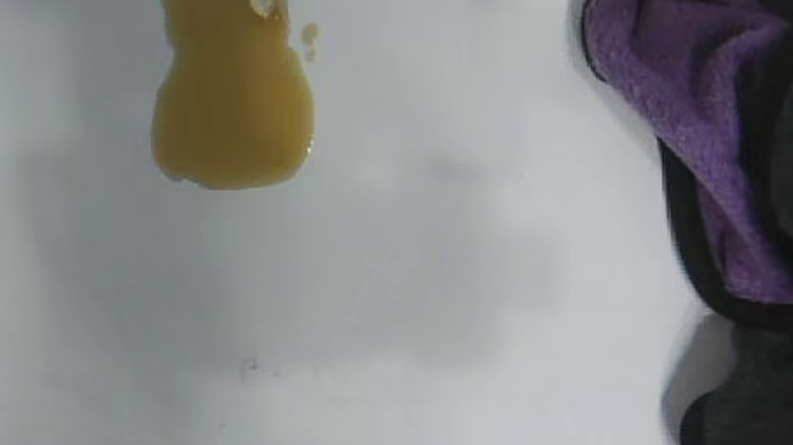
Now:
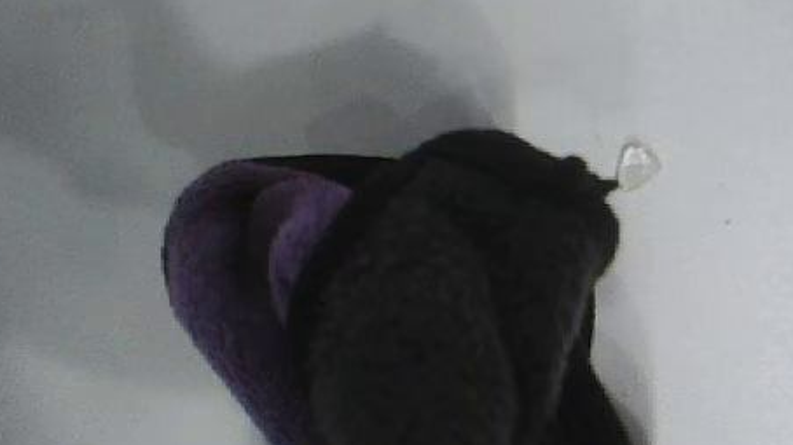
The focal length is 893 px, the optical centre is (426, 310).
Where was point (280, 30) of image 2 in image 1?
out of view
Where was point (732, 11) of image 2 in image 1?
out of view
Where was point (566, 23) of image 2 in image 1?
out of view
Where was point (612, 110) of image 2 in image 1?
out of view
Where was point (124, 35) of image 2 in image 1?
out of view
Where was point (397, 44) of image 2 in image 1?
out of view
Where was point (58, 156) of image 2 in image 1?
out of view
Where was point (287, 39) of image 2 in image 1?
out of view
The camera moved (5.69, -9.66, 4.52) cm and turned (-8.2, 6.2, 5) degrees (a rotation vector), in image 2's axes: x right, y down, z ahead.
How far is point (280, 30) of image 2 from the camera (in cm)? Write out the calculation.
Match in image 1: out of view, so can't triangulate
Depth by eye: about 18.4 cm
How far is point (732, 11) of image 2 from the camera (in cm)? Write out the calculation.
Match in image 1: out of view, so can't triangulate
Depth by eye: about 17.8 cm
